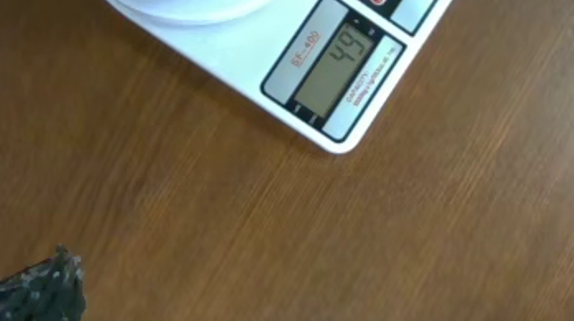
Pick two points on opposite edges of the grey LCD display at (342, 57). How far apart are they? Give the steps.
Real size ≈ 5.2 cm
Opposite edges: (308, 107), (361, 31)
Size in the image = √((361 - 308)² + (107 - 31)²) = 93 px
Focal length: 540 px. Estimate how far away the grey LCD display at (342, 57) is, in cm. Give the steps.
Depth = focal length × real size / size in the image = 540 × 5.2 / 93 = 30.2 cm
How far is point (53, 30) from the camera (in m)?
0.322
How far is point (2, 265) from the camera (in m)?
0.306
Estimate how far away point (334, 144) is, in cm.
29.8
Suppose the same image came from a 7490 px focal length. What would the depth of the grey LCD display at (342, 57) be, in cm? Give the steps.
Depth = focal length × real size / size in the image = 7490 × 5.2 / 93 = 418.8 cm
